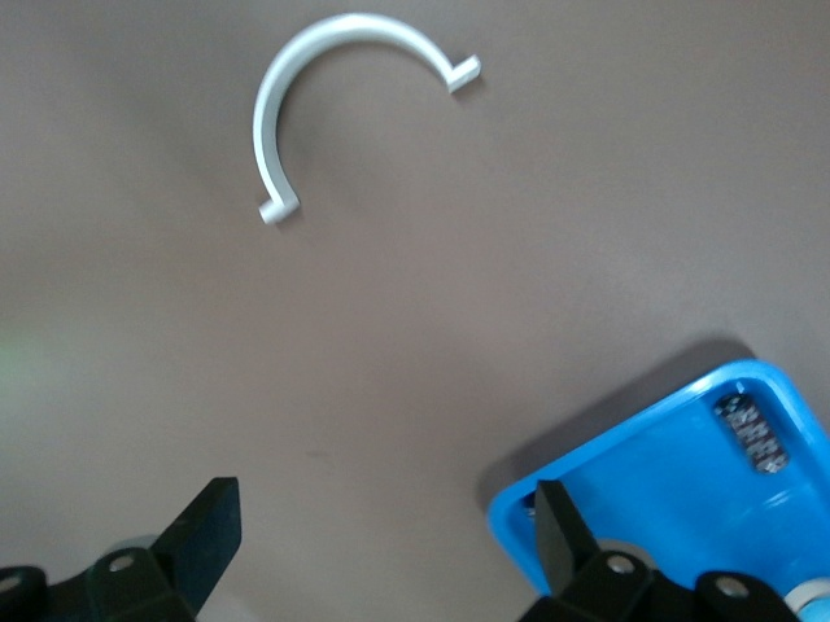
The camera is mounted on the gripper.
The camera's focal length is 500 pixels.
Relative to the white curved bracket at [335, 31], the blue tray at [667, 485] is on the right in the image.
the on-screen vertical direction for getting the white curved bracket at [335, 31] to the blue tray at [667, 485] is down
